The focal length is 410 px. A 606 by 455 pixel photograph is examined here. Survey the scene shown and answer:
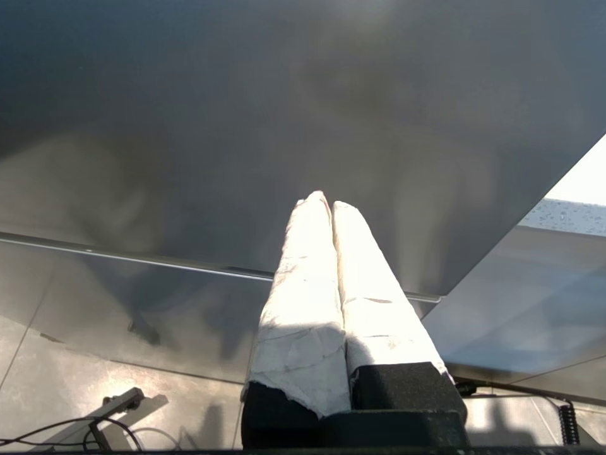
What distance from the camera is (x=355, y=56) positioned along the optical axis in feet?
0.54

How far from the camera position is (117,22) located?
0.535 ft

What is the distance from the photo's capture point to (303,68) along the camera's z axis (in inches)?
6.71

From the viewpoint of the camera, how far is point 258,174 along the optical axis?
0.23 meters

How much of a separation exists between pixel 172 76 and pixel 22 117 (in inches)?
3.92

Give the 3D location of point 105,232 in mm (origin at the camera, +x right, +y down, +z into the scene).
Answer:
(-156, 4, 317)

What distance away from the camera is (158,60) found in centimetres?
17.6

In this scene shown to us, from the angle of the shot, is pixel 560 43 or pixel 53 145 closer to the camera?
pixel 560 43

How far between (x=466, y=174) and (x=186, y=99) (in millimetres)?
144

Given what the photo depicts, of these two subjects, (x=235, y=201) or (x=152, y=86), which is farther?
(x=235, y=201)

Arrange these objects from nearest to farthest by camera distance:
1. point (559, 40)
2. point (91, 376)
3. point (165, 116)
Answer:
point (559, 40)
point (165, 116)
point (91, 376)

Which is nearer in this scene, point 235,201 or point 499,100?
point 499,100

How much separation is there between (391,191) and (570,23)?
0.359 feet

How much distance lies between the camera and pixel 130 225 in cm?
30.2

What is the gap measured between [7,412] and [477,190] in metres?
1.13

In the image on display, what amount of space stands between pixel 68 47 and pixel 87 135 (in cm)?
5.7

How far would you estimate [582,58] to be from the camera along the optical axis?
0.502 ft

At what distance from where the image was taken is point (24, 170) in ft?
0.84

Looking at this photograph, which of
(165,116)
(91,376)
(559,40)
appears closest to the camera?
(559,40)

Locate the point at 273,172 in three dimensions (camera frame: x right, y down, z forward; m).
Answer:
(-0.017, -0.030, 0.230)

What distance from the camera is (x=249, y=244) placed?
304 millimetres

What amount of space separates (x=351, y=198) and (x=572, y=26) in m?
0.13

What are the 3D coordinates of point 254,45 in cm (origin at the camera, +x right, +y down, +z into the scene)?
(-2.0, -7.3, 16.4)
